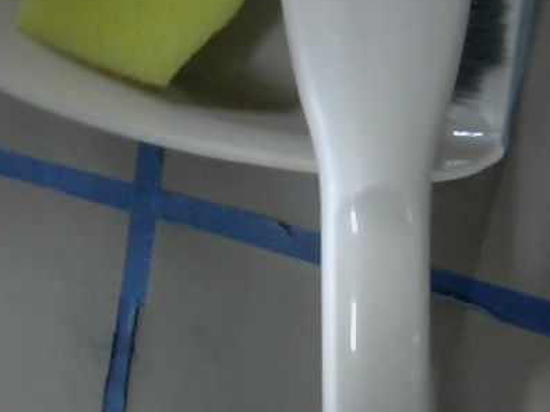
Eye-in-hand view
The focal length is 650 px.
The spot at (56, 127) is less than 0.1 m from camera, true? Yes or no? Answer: no
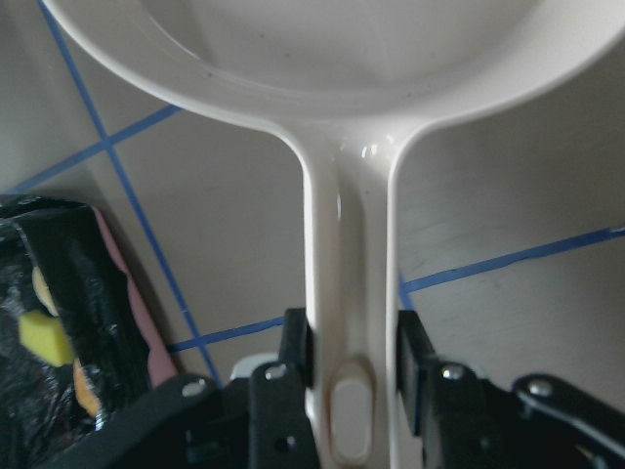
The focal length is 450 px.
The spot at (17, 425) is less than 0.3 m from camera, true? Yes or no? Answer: no
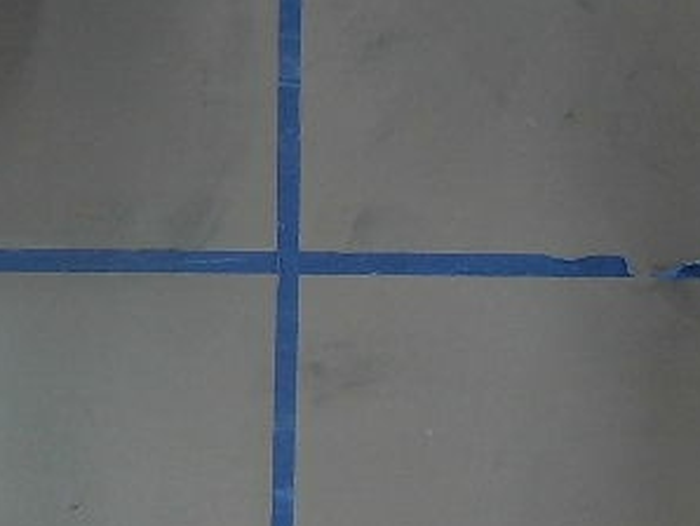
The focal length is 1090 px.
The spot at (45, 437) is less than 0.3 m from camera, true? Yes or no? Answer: no
